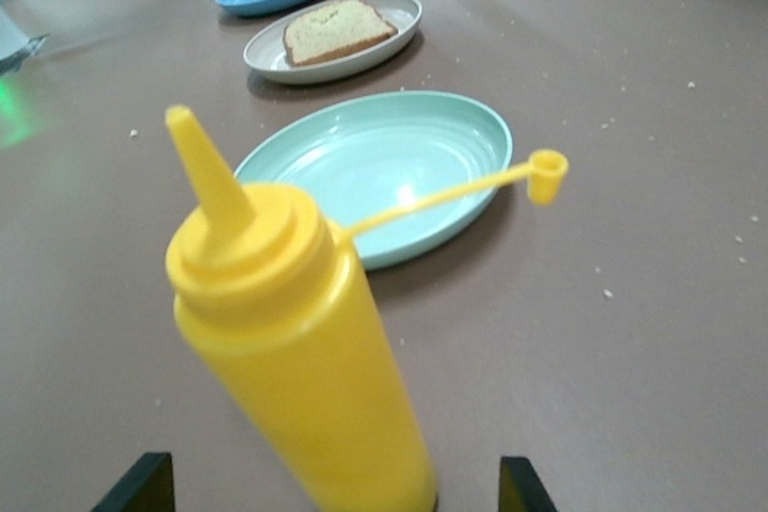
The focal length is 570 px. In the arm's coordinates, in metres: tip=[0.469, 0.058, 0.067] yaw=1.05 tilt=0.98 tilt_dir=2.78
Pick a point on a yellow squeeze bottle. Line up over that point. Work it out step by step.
Yellow squeeze bottle: pixel (296, 349)
Going straight down, the gripper lands at: (341, 469)
Offset right in the picture: about 0.005 m (measured in the arm's xy plane; from this camera angle, the point appears left of the landing spot)
Offset up in the picture: about -0.001 m
Picture right, in the arm's axes = (cos(yaw), sin(yaw)) = (cos(1.05), sin(1.05)) = (0.498, 0.867)
Picture up, in the arm's axes = (-sin(yaw), cos(yaw)) = (-0.867, 0.498)
Move = offset right * picture right + offset up * picture up = 0.005 * (0.498, 0.867) + (-0.001) * (-0.867, 0.498) = (0.003, 0.004) m
New position = tip + move = (0.469, 0.058) + (0.003, 0.004) = (0.472, 0.062) m
Length of the move = sqrt(0.003^2 + 0.004^2) = 0.005 m
Lined up already (within 0.02 m)? 0.005 < 0.02, so yes
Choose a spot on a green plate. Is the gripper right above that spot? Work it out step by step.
Green plate: pixel (376, 168)
Going straight down, the gripper lands at: (341, 469)
Offset right in the picture: about -0.003 m
Offset up in the picture: about 0.271 m
Picture right, in the arm's axes = (cos(yaw), sin(yaw)) = (cos(1.05), sin(1.05)) = (0.498, 0.867)
Picture up, in the arm's axes = (-sin(yaw), cos(yaw)) = (-0.867, 0.498)
Move = offset right * picture right + offset up * picture up = -0.003 * (0.498, 0.867) + 0.271 * (-0.867, 0.498) = (-0.236, 0.132) m
New position = tip + move = (0.469, 0.058) + (-0.236, 0.132) = (0.233, 0.190) m
Length of the move = sqrt((-0.236)^2 + 0.132^2) = 0.270 m
Lined up (within 0.02 m)? 0.270 >= 0.02, so no
